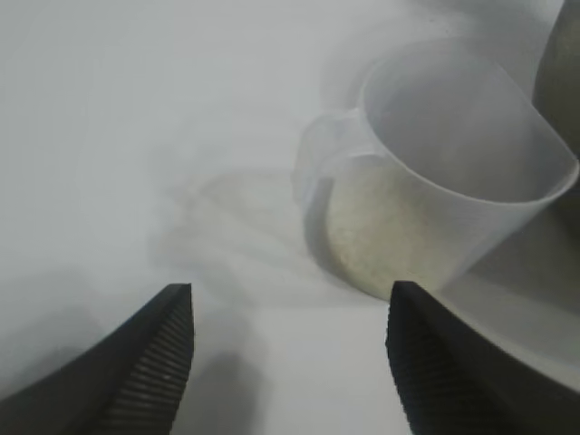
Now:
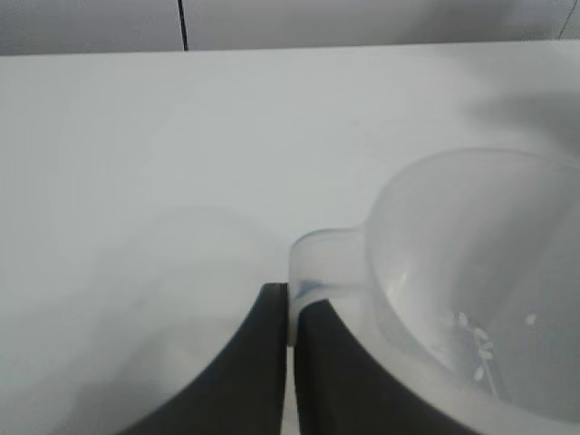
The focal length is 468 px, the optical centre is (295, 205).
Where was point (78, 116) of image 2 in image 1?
out of view
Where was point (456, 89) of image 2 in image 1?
out of view
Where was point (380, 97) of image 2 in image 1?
out of view
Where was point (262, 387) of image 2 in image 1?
on the gripper
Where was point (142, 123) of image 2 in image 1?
out of view
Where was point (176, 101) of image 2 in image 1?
out of view
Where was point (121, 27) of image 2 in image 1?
out of view
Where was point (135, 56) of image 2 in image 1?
out of view
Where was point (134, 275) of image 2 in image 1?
[64, 93]
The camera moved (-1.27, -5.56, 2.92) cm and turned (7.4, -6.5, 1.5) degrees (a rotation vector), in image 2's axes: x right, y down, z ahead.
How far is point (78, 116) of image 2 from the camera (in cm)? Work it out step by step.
Same point in image 1: out of view, so can't triangulate
Depth by eye ≈ 31.7 cm
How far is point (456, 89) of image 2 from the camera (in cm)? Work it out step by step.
Same point in image 1: out of view, so can't triangulate
Depth by eye ≈ 35.1 cm
